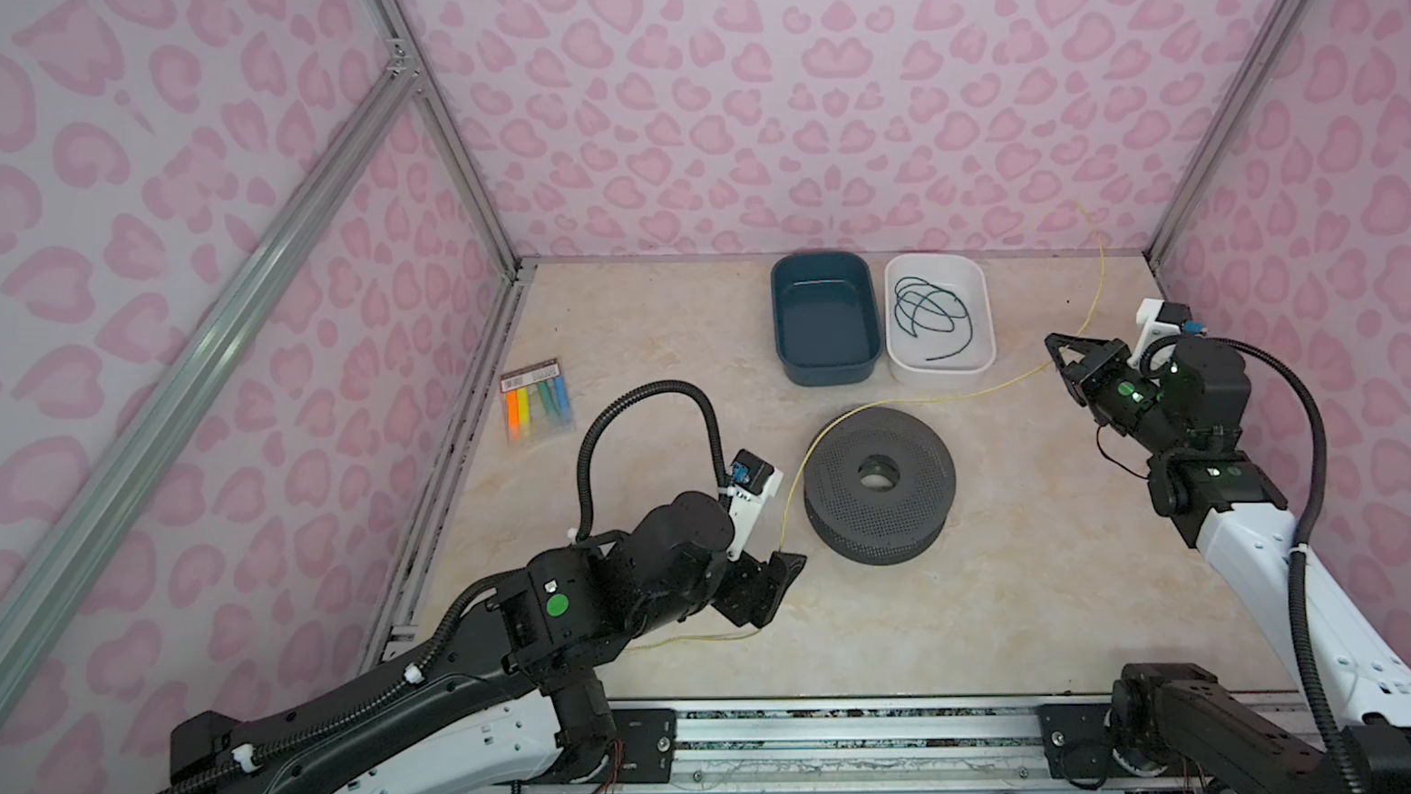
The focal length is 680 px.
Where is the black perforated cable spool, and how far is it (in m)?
(888, 508), 0.860 m
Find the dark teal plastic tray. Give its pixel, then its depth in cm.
(828, 302), 117.1 cm
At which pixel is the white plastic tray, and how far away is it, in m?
(939, 325), 1.124 m
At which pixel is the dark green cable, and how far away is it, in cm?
(967, 309), 115.2 cm
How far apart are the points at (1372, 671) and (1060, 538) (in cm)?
47.9
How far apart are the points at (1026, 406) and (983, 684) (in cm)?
40.2
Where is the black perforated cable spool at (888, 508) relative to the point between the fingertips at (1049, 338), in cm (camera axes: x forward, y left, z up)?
6.1, 18.2, -21.8
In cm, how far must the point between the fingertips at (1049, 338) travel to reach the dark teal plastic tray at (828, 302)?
44.7
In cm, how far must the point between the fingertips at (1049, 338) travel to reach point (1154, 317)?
11.5
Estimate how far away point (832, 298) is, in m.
1.17
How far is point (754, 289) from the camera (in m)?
1.19
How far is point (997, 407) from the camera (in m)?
1.03
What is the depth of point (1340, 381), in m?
0.87
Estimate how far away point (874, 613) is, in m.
0.84
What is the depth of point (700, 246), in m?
1.25
